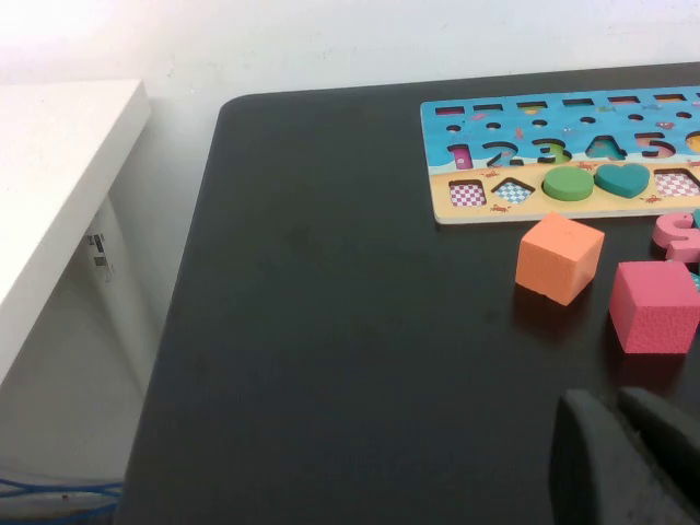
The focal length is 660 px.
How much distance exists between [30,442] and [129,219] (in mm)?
334

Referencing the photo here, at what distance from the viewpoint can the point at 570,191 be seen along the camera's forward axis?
467 millimetres

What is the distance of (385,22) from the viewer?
2.010 ft

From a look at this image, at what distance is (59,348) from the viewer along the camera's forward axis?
0.753m

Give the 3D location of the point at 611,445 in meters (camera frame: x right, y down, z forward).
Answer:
(0.036, 0.024, 0.092)

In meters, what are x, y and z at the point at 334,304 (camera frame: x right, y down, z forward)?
(-0.011, 0.022, 0.404)

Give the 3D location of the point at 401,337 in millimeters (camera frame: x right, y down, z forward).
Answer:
(28, 39, 380)

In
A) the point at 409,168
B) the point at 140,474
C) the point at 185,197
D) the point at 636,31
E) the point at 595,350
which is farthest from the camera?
the point at 185,197

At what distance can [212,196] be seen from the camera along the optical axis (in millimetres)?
504

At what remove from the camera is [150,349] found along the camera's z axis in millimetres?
724

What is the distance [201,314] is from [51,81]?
14.55 inches

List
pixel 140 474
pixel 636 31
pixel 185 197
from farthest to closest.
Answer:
1. pixel 185 197
2. pixel 636 31
3. pixel 140 474

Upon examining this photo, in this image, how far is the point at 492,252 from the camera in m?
0.436

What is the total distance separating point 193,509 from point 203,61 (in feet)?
1.481

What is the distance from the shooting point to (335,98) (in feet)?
2.052

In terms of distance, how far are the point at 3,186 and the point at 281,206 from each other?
20.7 centimetres

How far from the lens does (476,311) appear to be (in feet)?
1.294

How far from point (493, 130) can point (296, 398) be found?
1.013 ft

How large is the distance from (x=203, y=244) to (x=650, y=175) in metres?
0.318

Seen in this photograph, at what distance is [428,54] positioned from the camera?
634mm

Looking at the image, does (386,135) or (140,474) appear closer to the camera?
(140,474)

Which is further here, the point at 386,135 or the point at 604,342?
the point at 386,135

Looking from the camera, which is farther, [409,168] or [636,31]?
[636,31]
